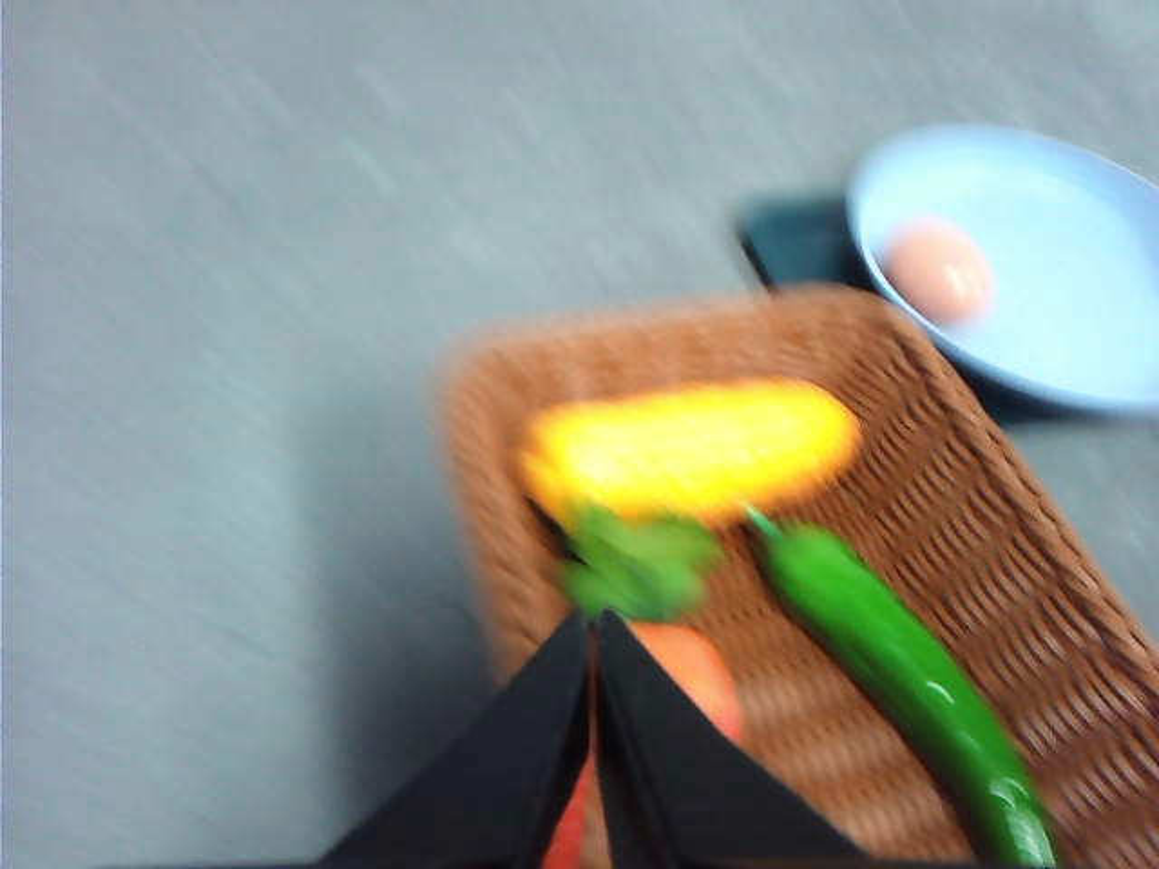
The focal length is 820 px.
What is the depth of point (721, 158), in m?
0.512
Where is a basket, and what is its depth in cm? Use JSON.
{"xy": [938, 506], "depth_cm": 31.4}
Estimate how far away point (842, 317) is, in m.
0.340
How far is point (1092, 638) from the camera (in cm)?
26.5
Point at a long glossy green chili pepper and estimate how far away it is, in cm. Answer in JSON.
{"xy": [826, 587], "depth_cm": 28.1}
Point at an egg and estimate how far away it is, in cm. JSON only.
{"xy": [935, 263], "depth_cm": 42.7}
